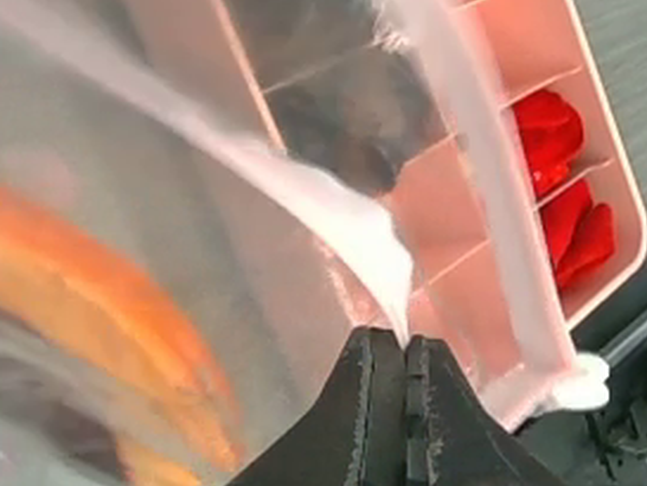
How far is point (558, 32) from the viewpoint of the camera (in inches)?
21.00

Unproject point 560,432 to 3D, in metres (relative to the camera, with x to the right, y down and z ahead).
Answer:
(0.158, 0.126, 0.610)

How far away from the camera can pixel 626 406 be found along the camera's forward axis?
64.5 cm

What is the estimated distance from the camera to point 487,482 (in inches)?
3.32

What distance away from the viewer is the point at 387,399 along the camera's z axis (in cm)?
10.9

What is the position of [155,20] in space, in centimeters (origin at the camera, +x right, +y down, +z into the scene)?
(-7.4, -9.9, 42.2)

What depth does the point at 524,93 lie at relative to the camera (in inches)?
20.48

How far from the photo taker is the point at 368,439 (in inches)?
3.79

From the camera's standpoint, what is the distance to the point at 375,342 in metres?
0.134

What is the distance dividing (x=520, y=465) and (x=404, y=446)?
0.012 metres

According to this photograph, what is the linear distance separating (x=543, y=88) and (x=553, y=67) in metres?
0.014

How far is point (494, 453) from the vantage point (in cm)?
9.1

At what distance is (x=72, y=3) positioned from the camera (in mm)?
434

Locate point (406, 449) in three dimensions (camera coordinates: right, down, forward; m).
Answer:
(0.008, 0.021, 0.094)
